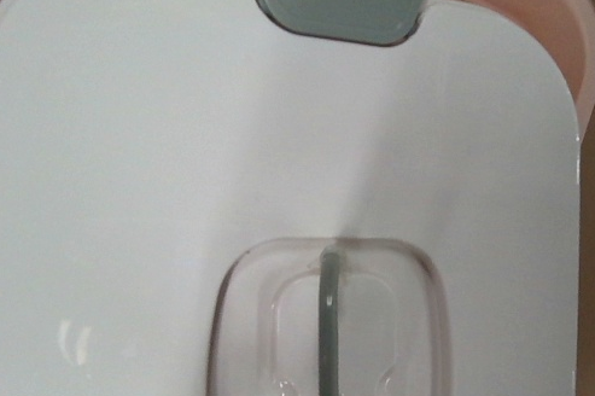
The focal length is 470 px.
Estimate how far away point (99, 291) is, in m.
0.19
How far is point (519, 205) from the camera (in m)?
0.22
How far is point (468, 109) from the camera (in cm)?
21.0
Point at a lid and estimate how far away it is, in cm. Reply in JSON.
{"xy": [151, 185], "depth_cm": 19.0}
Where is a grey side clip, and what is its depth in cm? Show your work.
Location: (339, 4)
Edges: (261, 7), (421, 7)
Size in the image = 421 - 261 = 160 px
Real size ≈ 6.8 cm
Depth = focal length · real size / size in the image = 470 · 6.8 / 160 = 20.0 cm
